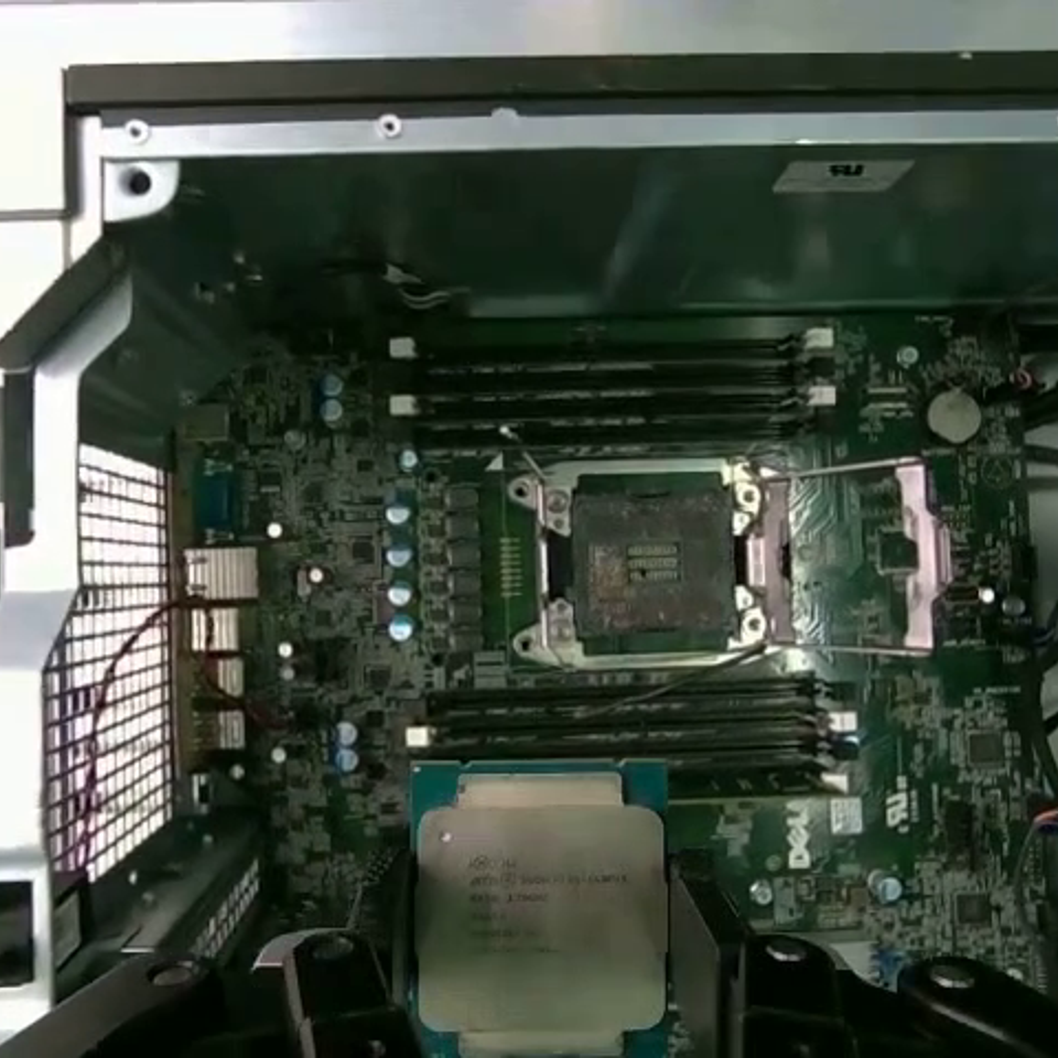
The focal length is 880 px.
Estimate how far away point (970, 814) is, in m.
0.32
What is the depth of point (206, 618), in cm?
28.8
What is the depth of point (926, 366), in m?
0.33
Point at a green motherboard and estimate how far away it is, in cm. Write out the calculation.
Location: (435, 618)
Edges: (201, 661), (1025, 649)
Apparent size = √((1025 - 201)² + (661 - 649)²) = 824 px
Physical size ≈ 29.9 cm
Distance from the camera = focal length · physical size / apparent size = 880 · 29.9 / 824 = 31.9 cm
